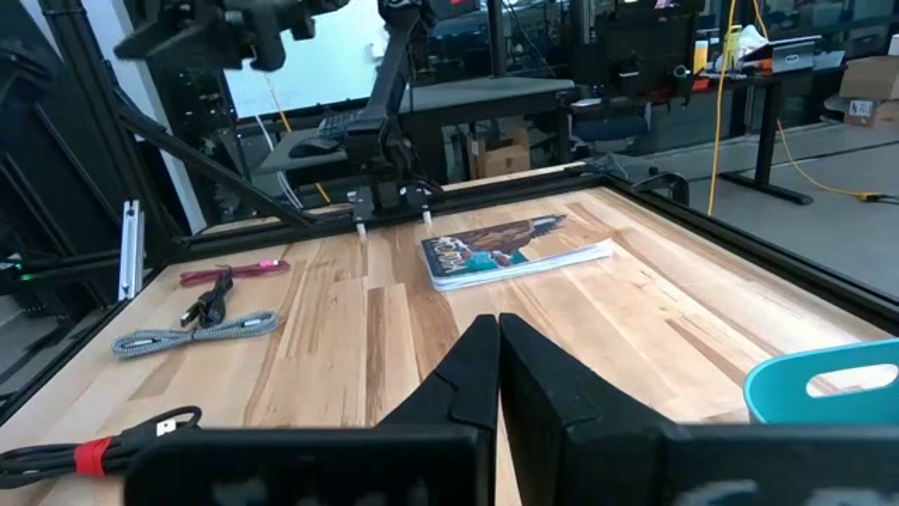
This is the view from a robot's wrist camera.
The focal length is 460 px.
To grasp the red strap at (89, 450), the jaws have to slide left.
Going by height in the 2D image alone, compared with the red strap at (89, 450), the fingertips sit higher.
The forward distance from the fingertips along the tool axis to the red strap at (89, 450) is 143 millimetres.
